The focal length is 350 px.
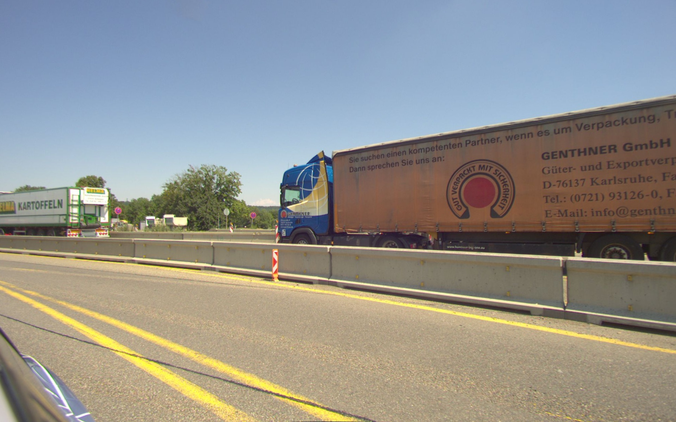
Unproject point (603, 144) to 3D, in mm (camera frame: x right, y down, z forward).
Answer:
(6390, -1509, 8283)

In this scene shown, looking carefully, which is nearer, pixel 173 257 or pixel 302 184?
pixel 173 257

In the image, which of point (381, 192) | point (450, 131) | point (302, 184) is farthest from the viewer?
point (302, 184)

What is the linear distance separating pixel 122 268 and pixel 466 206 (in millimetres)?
10113

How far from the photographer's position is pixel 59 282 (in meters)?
8.11

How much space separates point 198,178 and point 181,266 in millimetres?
74635

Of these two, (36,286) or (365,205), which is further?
(365,205)

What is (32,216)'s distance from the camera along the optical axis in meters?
23.4

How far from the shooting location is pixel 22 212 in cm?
2408

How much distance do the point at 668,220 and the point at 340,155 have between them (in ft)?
29.1

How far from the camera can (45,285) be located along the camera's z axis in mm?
7759

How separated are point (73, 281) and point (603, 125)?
12.9 meters

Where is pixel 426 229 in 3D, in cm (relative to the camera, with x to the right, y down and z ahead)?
(285, 59, 1073)

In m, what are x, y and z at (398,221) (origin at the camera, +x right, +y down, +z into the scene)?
(2.11, 0.34, 11.23)

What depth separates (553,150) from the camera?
29.0 feet

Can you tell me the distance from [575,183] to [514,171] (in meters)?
1.37

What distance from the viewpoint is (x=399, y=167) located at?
1131 centimetres

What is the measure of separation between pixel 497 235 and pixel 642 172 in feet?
11.4

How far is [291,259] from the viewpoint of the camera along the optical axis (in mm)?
7814

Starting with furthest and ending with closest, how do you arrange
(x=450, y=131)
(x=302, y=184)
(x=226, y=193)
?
(x=226, y=193)
(x=302, y=184)
(x=450, y=131)

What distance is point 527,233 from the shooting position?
379 inches

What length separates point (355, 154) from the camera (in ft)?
40.2

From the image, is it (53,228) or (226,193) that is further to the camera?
(226,193)
